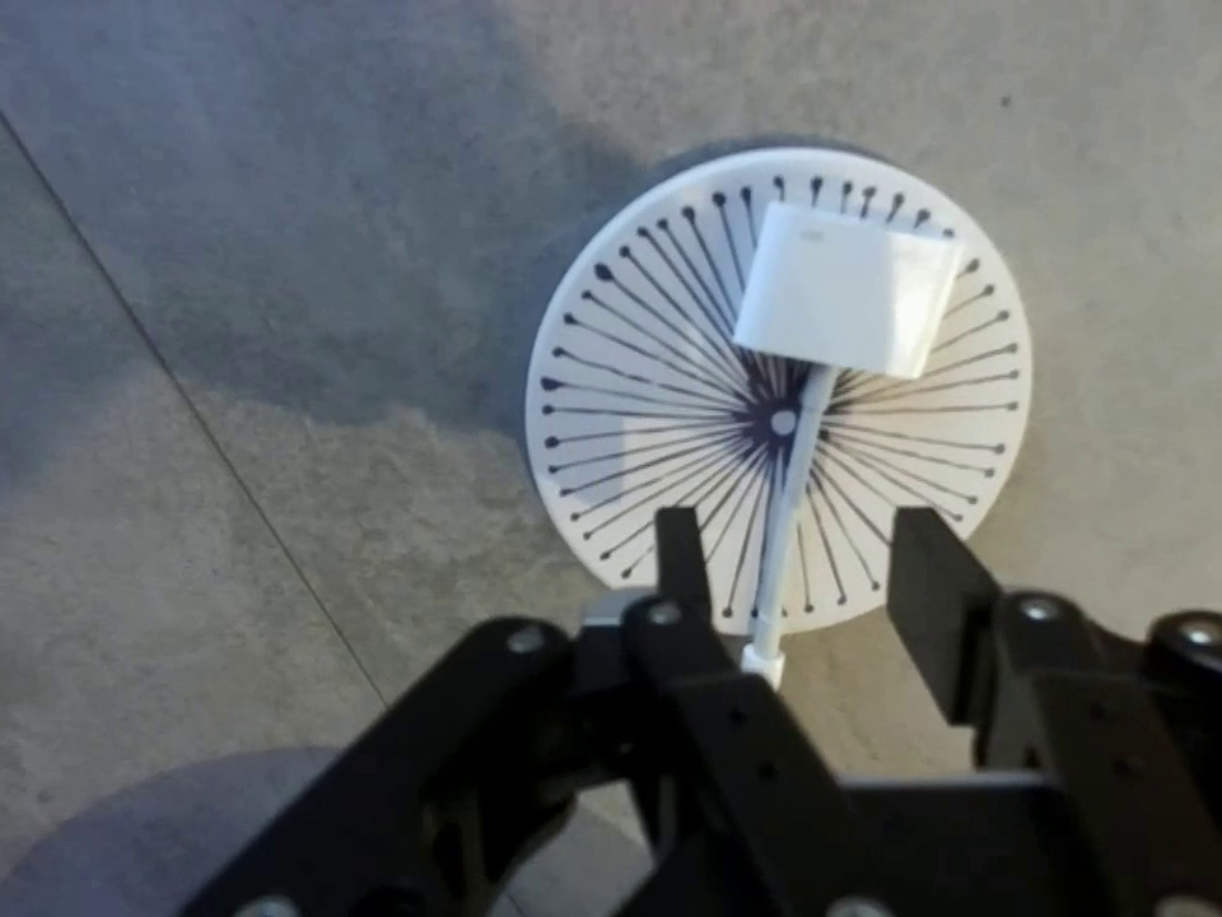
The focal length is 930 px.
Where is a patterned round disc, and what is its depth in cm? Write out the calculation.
Position in the image: (657, 405)
Edge pixels: (554, 295), (1003, 478)
Size in the image = sqrt((1003 - 554)^2 + (478 - 295)^2) = 485 px
Physical size ≈ 10.1 cm
Distance = focal length * physical size / size in the image = 930 * 10.1 / 485 = 19.4 cm
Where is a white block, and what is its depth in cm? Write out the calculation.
Position in the image: (850, 282)
Edge pixels: (750, 270), (941, 316)
Size in the image = sqrt((941 - 750)^2 + (316 - 270)^2) = 196 px
Physical size ≈ 3.7 cm
Distance = focal length * physical size / size in the image = 930 * 3.7 / 196 = 17.6 cm
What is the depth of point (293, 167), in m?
0.171
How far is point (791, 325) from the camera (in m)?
0.173
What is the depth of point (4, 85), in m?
0.162
